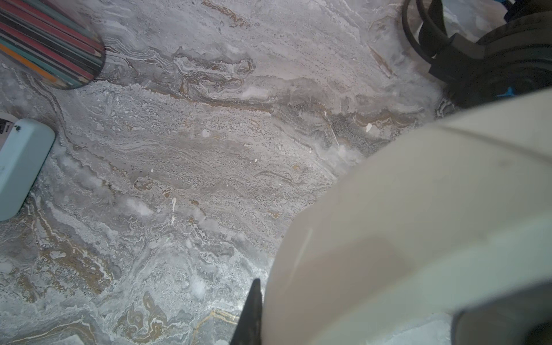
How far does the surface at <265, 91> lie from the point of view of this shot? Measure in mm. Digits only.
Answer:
258
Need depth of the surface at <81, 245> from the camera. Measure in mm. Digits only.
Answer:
219
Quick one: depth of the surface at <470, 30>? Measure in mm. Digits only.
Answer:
297
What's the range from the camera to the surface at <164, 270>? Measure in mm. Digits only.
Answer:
223
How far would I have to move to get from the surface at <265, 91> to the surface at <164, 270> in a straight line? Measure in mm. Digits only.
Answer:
240
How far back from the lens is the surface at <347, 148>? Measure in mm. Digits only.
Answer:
258
